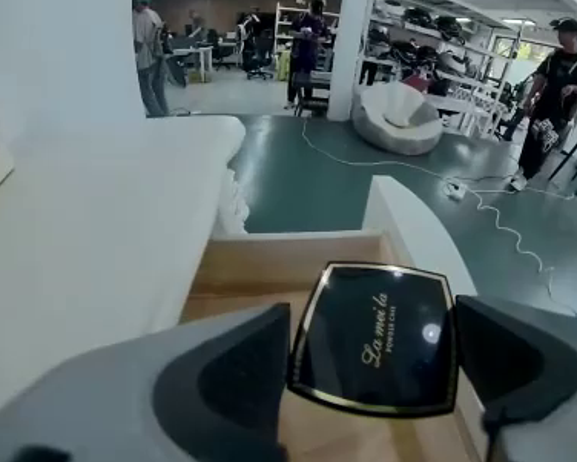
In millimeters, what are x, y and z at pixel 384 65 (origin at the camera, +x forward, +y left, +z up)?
(2014, -958, 1849)

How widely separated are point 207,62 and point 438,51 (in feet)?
15.229

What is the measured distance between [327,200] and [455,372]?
146.8 centimetres

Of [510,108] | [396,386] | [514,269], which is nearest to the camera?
[396,386]

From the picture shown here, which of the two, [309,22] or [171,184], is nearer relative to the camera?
[171,184]

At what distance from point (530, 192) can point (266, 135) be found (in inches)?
110.28

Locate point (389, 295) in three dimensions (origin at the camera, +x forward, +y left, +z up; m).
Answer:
(0.100, -0.044, -0.031)

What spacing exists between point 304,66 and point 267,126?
133.7 centimetres

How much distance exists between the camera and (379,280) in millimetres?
103

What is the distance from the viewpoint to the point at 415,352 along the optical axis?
8.5 centimetres

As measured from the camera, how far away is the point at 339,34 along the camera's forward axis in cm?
177.7

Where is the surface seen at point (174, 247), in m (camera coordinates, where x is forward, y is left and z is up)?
(0.165, 0.079, -0.013)

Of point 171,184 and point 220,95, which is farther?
point 220,95

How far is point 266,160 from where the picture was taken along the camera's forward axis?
74.65 inches

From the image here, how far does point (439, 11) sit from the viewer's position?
1.521m

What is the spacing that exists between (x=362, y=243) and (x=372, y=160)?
6.017 feet

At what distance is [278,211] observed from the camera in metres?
1.454

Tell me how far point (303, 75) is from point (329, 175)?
1.919 m

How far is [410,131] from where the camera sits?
184.0 centimetres

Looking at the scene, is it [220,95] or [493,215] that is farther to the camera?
[220,95]

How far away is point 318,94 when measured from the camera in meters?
2.780

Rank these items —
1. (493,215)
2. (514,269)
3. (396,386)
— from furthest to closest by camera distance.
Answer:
(493,215) > (514,269) > (396,386)

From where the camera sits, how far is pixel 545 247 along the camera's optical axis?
1.021 m
